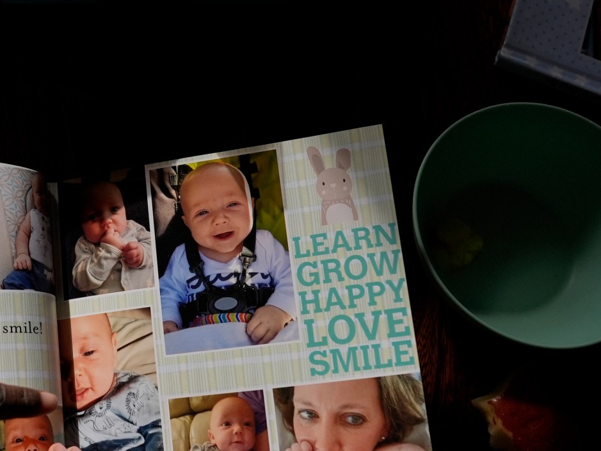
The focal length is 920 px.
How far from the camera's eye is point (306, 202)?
695 millimetres

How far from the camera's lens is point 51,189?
682 millimetres

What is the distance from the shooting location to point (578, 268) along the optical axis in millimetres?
748

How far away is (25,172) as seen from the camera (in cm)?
65

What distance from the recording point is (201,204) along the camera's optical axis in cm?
69

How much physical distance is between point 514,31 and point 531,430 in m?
0.30

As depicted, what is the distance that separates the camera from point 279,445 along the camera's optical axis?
2.19 feet

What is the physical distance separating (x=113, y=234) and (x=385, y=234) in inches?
7.8

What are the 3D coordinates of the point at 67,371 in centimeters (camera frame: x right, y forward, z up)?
(-17, 66, -11)

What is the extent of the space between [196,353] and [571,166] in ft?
1.01

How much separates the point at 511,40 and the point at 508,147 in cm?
10

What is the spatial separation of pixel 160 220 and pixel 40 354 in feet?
0.44

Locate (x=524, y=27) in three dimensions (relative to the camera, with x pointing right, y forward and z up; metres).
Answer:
(0.17, 0.77, 0.16)

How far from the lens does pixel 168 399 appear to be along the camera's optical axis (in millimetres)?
665

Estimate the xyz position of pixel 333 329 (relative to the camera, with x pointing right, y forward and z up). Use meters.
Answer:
(0.02, 0.68, -0.07)

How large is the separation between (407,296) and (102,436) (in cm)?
24

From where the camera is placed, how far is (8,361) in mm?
623

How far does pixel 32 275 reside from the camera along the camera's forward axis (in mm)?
647
